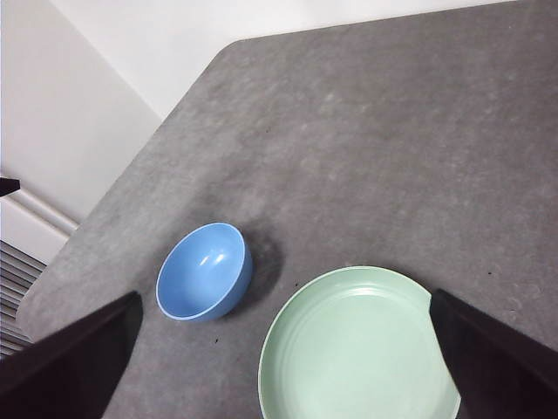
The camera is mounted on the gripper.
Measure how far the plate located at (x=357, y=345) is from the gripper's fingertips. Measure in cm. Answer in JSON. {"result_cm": 31.0}
